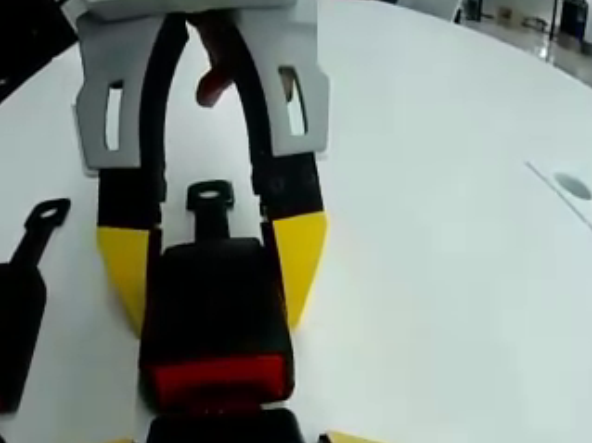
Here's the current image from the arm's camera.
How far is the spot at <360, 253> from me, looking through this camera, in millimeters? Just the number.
203
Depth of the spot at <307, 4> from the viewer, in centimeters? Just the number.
14
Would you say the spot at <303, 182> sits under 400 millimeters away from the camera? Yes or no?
Yes
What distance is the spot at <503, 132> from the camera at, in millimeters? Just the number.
367
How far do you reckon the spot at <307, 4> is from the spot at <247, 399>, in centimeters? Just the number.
15
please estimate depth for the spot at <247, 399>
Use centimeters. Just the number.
12
